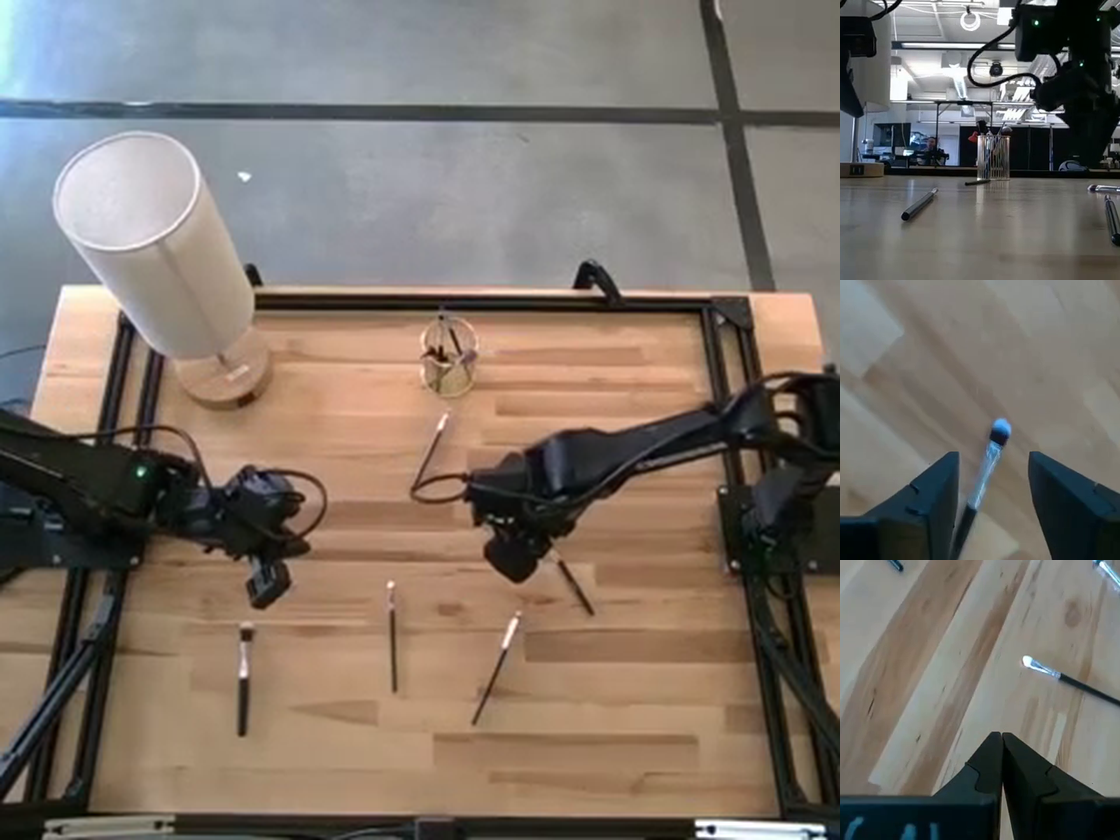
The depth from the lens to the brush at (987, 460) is 0.147 m.
